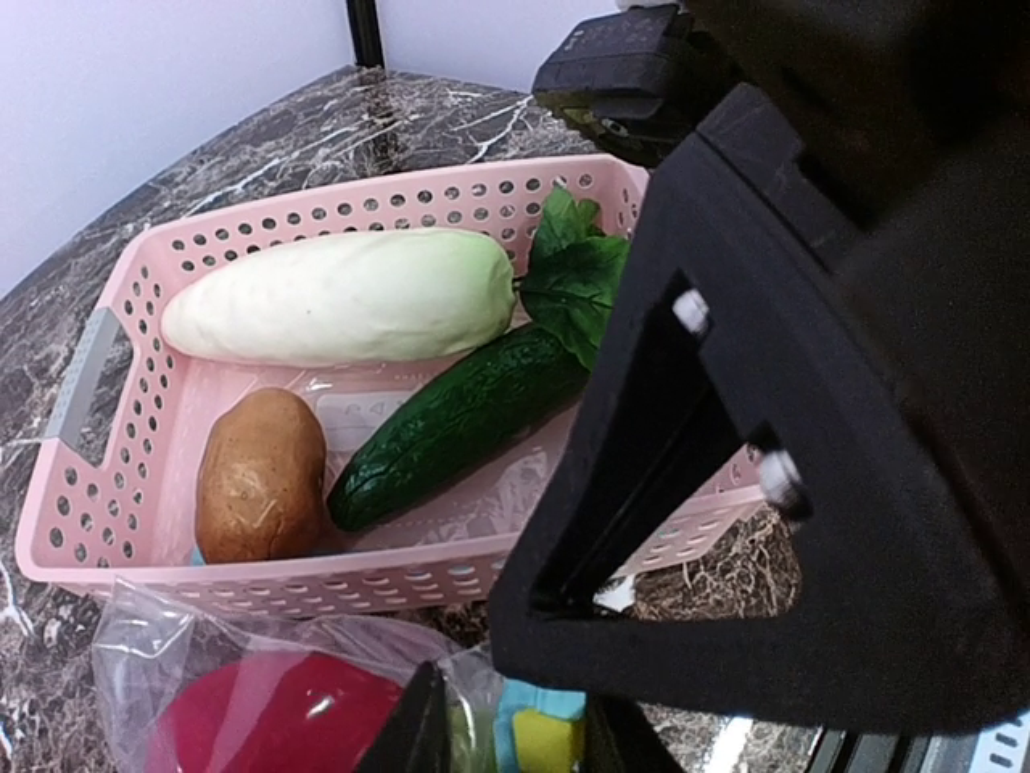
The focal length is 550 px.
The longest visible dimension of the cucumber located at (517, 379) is 12.7 centimeters.
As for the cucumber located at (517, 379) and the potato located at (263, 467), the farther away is the cucumber.
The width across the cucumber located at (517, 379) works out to 4.1 centimeters.
